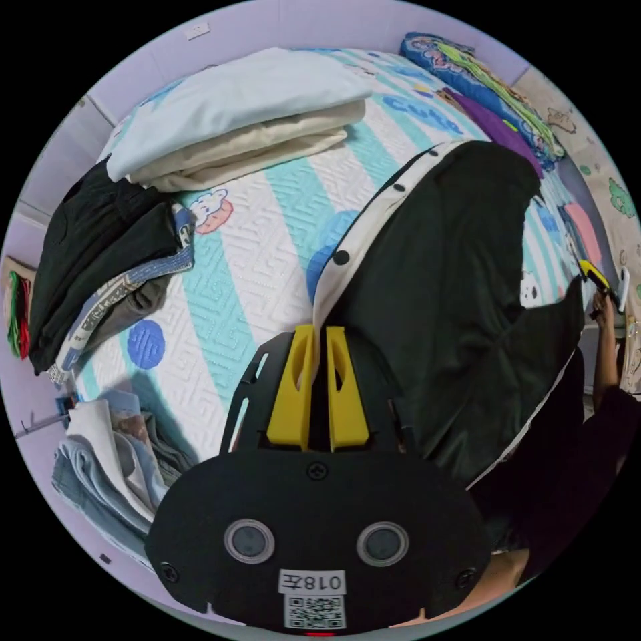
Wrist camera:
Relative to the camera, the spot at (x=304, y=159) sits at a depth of 25 cm.
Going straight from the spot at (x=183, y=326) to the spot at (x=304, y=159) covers 33 cm.
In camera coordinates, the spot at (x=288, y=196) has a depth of 24 cm.
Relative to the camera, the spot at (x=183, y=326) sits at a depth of 22 cm.
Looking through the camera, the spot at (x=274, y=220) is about 24 cm away.
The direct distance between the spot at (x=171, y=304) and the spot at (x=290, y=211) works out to 22 cm.
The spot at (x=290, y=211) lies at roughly 24 cm from the camera.
